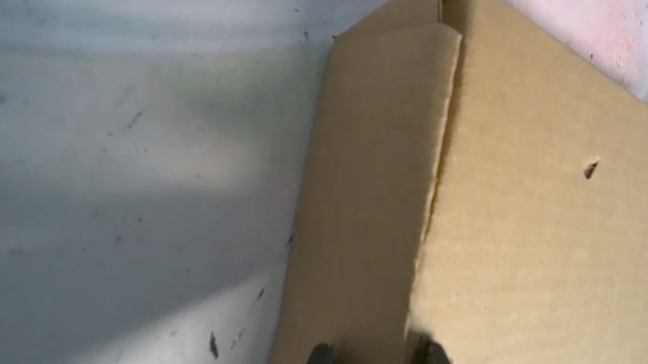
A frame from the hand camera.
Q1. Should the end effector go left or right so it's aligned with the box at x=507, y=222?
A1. right

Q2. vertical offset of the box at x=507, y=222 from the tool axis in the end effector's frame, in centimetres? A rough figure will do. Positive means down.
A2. -2

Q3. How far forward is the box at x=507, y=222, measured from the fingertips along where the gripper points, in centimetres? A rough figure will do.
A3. 2

